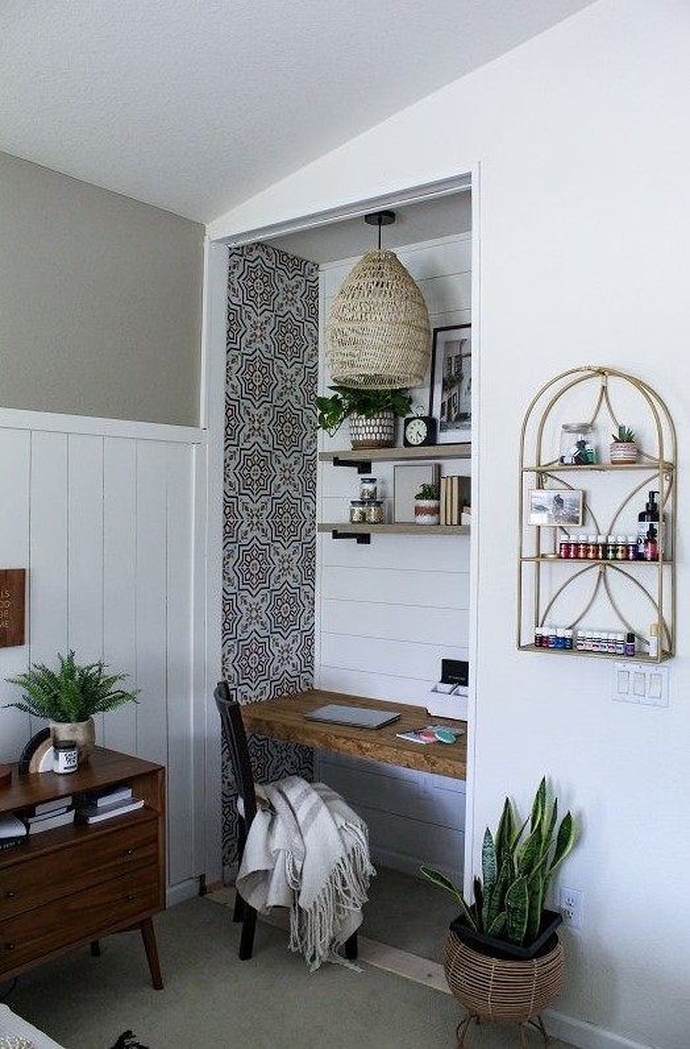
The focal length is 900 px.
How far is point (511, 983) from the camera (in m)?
2.35
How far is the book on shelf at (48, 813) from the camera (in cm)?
256.1
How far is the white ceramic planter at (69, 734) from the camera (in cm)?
273.8
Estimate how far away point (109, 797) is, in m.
2.72
